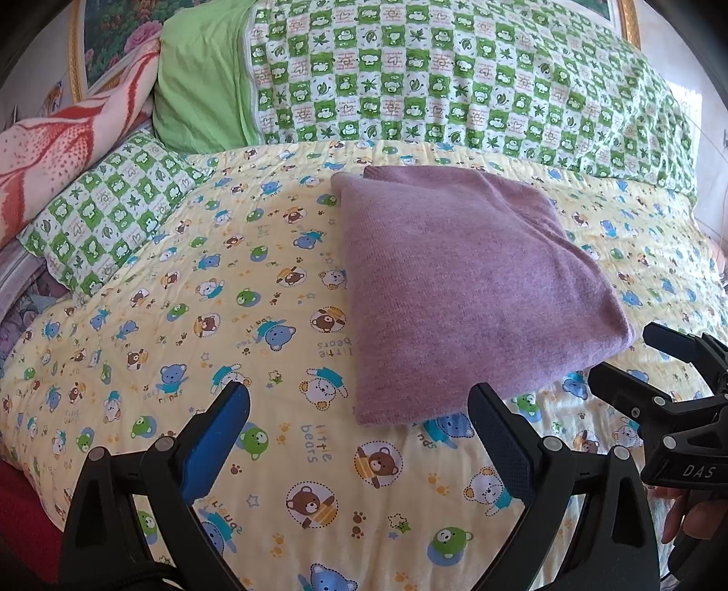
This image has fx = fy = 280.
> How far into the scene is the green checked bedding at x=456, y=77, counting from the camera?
360 mm
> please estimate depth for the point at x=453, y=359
166 mm
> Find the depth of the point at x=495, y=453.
81 mm
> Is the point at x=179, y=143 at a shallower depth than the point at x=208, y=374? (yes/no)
no
